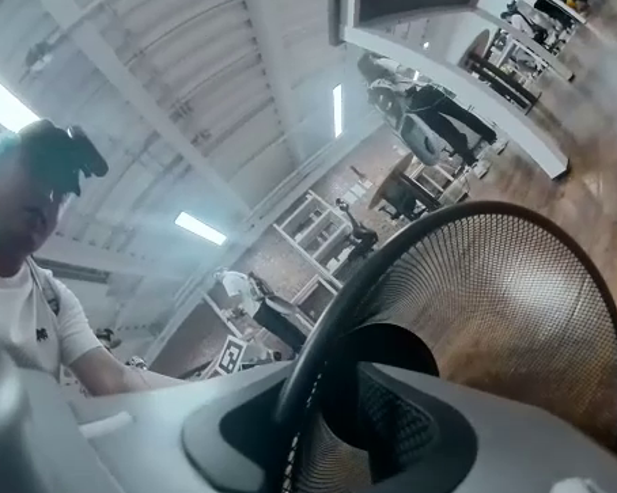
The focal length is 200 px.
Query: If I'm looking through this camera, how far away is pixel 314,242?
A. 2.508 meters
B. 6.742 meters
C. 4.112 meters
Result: C
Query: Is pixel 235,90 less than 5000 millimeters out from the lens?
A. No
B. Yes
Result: B
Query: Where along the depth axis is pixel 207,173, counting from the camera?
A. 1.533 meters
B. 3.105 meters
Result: B
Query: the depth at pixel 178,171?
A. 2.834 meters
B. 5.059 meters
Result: A
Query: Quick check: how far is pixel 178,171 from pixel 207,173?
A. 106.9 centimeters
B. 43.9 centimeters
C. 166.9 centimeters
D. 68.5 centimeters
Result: B
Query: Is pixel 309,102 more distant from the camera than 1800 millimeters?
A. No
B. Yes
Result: B
